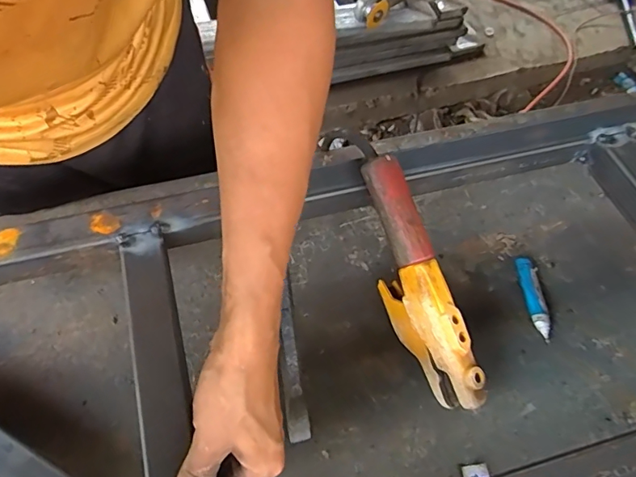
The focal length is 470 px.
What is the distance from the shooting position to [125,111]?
1.575 feet

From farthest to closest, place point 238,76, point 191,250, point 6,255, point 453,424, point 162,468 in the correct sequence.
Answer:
point 191,250
point 453,424
point 6,255
point 162,468
point 238,76

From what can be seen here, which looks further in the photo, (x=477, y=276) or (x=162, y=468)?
(x=477, y=276)

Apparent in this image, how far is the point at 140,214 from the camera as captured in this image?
43.7 centimetres

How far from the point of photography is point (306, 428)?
1.428 ft

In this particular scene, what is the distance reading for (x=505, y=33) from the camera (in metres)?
1.789

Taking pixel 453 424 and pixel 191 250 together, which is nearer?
pixel 453 424

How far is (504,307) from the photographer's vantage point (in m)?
0.532

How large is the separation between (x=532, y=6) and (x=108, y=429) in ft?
6.652

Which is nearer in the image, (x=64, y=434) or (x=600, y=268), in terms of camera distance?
(x=64, y=434)

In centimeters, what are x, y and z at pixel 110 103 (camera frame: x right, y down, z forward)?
(-21.0, -13.6, 45.8)

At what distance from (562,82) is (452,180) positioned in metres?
1.453

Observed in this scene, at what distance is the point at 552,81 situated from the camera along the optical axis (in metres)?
1.714

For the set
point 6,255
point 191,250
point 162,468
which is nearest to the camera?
point 162,468

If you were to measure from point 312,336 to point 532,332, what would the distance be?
234 millimetres

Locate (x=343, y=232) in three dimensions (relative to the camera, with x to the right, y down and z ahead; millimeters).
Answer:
(29, -7, 564)

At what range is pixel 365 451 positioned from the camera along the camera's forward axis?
0.442 meters

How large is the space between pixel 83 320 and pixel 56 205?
0.511 feet

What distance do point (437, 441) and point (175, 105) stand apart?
0.451 meters

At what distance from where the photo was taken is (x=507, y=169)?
21.29 inches

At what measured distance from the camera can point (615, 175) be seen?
53.1cm

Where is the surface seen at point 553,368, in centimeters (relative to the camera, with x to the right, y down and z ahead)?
(24.0, 13.3, 50.2)

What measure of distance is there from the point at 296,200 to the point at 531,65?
1666 millimetres
